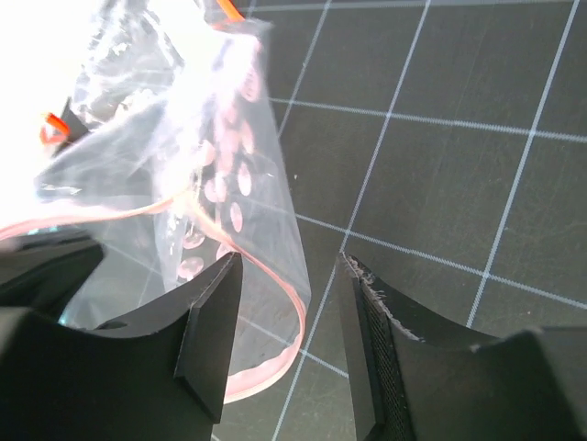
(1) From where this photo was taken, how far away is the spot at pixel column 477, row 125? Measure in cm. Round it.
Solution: Roughly 27 cm from the viewpoint.
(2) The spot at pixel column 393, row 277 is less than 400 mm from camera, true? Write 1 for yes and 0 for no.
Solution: 1
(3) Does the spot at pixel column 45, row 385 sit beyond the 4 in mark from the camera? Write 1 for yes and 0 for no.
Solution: 0
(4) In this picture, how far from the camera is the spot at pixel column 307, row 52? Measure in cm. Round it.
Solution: Looks like 37 cm.
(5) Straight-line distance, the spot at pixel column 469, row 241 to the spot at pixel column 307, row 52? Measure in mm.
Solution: It comes to 242 mm.
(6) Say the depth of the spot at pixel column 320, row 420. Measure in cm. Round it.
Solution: Around 28 cm.
